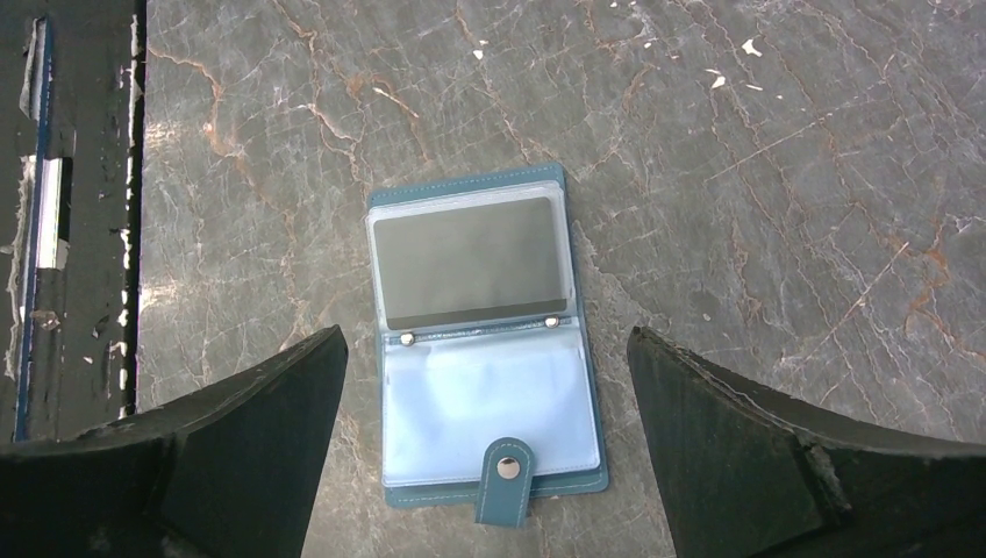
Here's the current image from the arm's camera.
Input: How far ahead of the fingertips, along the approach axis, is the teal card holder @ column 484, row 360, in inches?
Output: 1.5 in.
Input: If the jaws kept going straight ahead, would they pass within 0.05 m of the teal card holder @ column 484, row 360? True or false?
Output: False.
